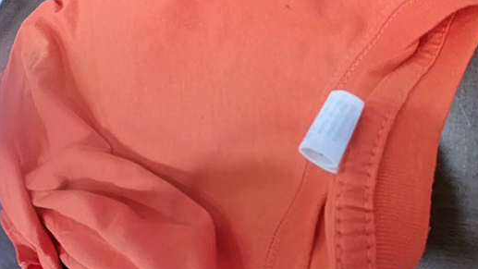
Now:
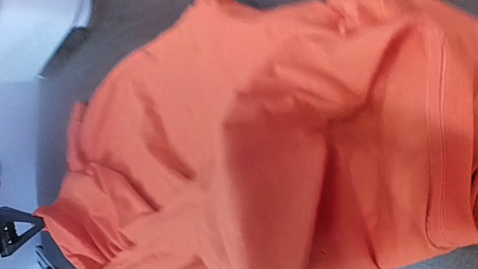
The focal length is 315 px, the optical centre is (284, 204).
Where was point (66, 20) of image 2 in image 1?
out of view
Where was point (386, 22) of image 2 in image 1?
out of view
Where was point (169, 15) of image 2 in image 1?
out of view
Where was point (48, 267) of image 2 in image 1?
out of view
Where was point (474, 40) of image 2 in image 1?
out of view
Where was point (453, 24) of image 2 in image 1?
out of view
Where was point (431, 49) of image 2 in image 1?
out of view
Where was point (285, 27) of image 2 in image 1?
out of view
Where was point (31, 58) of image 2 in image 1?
out of view
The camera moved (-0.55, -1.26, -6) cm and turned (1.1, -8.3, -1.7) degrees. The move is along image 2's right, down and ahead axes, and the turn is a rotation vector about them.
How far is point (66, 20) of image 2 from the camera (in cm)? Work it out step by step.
In image 1: out of view, so can't triangulate
Depth ≈ 35.8 cm
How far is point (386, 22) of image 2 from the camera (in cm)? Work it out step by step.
In image 1: out of view, so can't triangulate
Depth ≈ 16.1 cm
